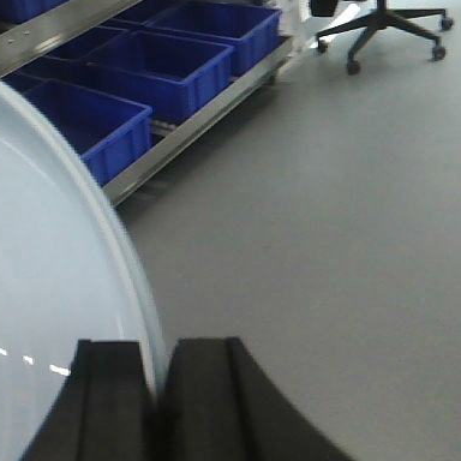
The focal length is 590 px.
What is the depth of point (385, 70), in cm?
264.9
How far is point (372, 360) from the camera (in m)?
1.350
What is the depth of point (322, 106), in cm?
251.4
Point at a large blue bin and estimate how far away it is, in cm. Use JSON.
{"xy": [247, 29], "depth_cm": 263.0}
